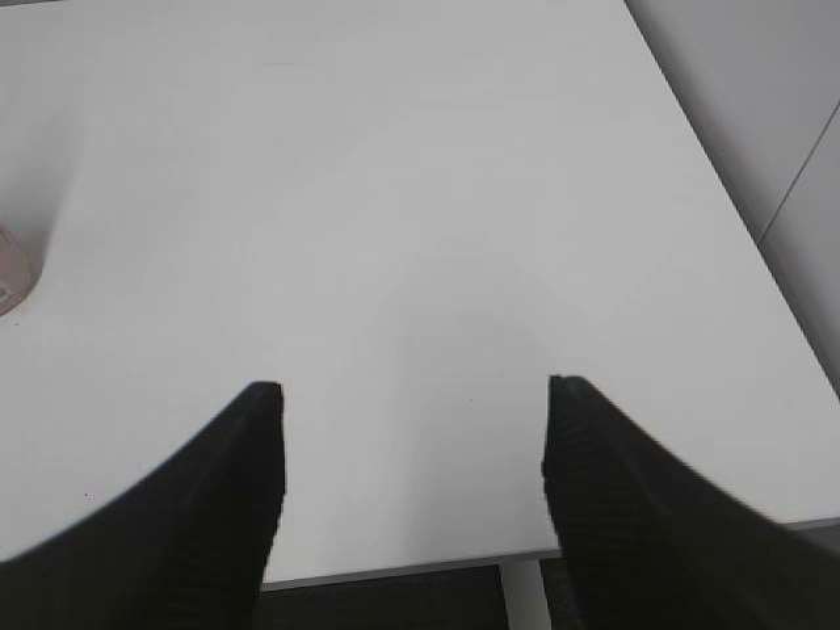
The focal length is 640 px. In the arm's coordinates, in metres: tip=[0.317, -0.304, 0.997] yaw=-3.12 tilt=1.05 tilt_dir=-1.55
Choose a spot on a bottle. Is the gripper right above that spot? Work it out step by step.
Bottle: pixel (16, 269)
Spot straight below the gripper: (412, 625)
Error right in the image ~ -0.244 m
Error up in the image ~ 0.201 m
Image right, in the arm's axes = (cos(yaw), sin(yaw)) = (cos(-3.12), sin(-3.12)) = (-1.000, -0.022)
Image up, in the arm's axes = (-sin(yaw), cos(yaw)) = (0.022, -1.000)
Move = error right * image right + error up * image up = -0.244 * (-1.000, -0.022) + 0.201 * (0.022, -1.000) = (0.248, -0.196) m
New position = tip + move = (0.317, -0.304) + (0.248, -0.196) = (0.565, -0.500) m
Length of the move = sqrt(0.248**2 + (-0.196)**2) = 0.316 m
Lined up (within 0.02 m)? 0.316 >= 0.02, so no
